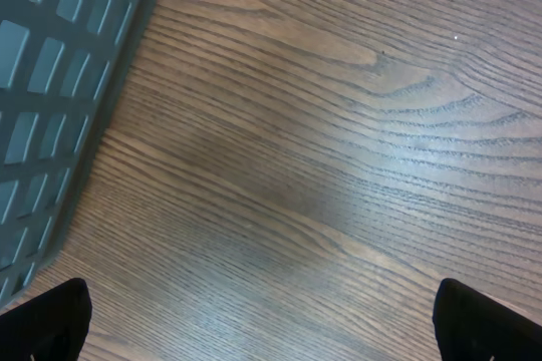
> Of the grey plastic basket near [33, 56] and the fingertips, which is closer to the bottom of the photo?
the fingertips
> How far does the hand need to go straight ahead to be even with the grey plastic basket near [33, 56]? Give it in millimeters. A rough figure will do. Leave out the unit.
80
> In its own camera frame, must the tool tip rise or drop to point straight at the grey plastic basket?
up
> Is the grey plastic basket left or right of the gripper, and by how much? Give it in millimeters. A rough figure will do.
97 to the left
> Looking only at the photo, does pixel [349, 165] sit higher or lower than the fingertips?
higher
